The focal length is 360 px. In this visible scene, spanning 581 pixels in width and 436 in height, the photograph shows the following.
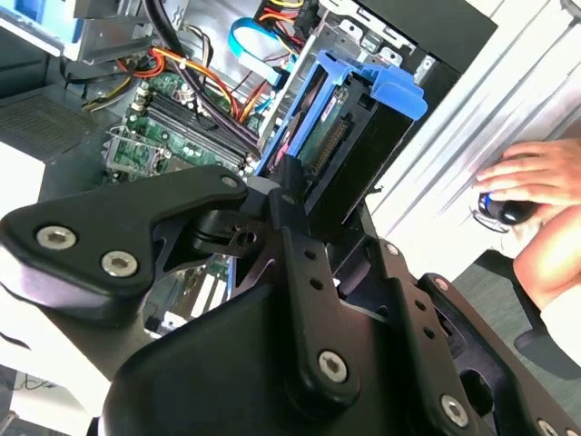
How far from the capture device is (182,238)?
0.347ft

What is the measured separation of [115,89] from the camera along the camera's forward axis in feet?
1.38

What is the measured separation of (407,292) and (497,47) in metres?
0.41

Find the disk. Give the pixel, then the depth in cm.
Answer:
(349, 123), 13.0 cm

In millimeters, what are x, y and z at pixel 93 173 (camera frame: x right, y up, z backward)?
(-247, 53, -452)

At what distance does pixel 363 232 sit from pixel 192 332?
0.08 m

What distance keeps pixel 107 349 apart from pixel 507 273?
3.217ft

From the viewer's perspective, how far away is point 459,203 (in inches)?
19.26

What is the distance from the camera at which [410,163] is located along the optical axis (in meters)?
0.46

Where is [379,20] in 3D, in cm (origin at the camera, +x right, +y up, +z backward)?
(6.1, 13.1, -23.9)

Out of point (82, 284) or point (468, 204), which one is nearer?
point (82, 284)

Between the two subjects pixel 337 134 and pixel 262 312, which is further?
pixel 337 134

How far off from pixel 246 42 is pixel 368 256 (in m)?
0.36

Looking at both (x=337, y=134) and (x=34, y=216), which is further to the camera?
(x=337, y=134)

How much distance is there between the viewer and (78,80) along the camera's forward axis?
430 mm

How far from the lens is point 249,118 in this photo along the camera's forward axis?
38.2 cm

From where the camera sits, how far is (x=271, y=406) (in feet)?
0.20

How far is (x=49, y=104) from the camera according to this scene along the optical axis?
397mm
